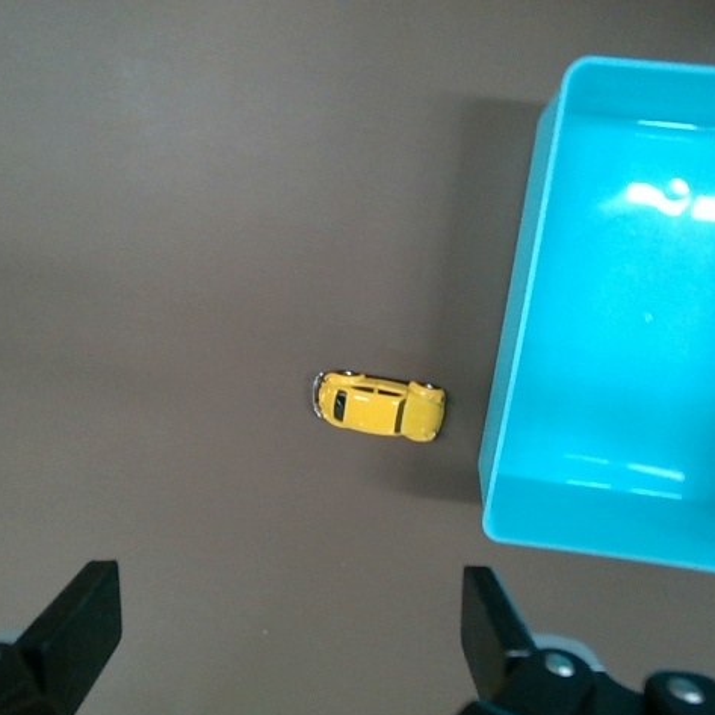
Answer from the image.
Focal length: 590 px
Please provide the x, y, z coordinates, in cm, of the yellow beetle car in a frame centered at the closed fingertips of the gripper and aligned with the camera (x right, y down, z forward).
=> (5.0, -2.6, 31.2)
